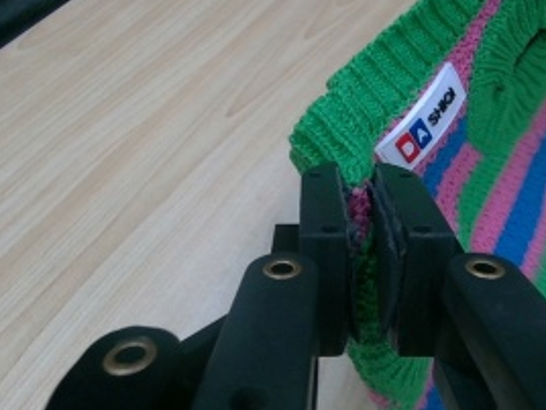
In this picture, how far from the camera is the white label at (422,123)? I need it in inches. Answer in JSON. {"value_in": 5.0}
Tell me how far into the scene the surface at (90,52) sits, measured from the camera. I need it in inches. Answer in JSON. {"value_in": 11.9}
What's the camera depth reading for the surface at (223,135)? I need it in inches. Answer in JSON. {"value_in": 9.6}
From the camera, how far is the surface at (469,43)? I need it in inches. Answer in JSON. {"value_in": 5.6}
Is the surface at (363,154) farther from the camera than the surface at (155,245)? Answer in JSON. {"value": false}
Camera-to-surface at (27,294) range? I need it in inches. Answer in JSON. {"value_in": 8.3}
